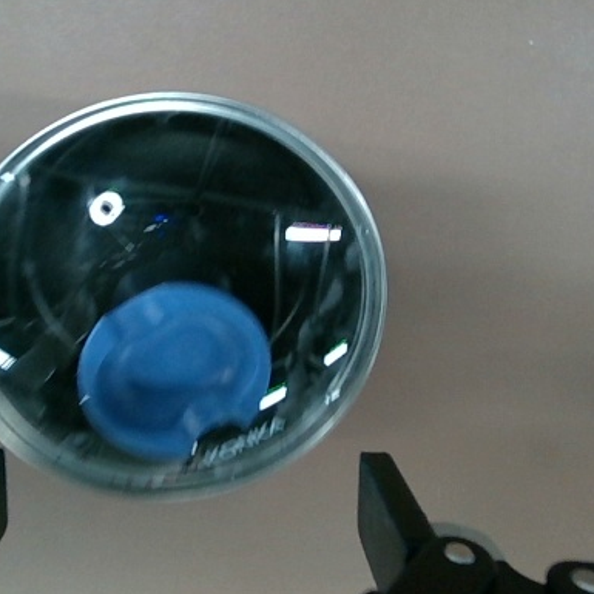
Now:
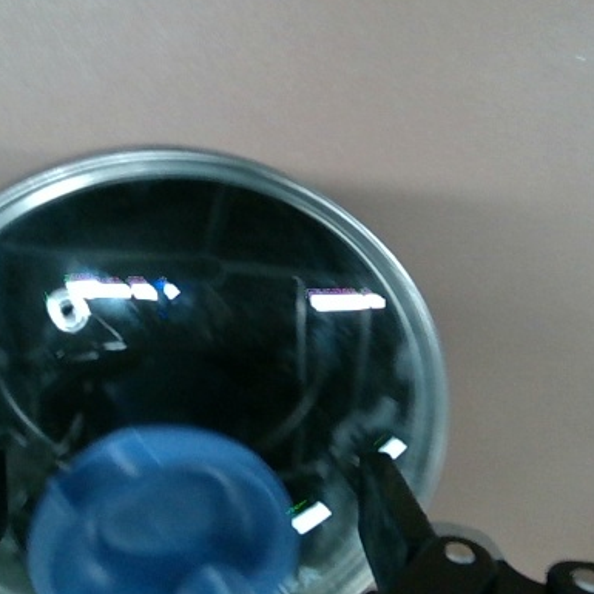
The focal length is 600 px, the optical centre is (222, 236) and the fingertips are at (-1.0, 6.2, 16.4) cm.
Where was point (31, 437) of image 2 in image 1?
[53, 330]
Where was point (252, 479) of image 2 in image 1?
[241, 326]
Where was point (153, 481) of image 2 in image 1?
[169, 324]
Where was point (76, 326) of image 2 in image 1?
[113, 220]
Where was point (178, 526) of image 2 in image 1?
[184, 364]
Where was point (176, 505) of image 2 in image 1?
[184, 346]
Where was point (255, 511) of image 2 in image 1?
[242, 355]
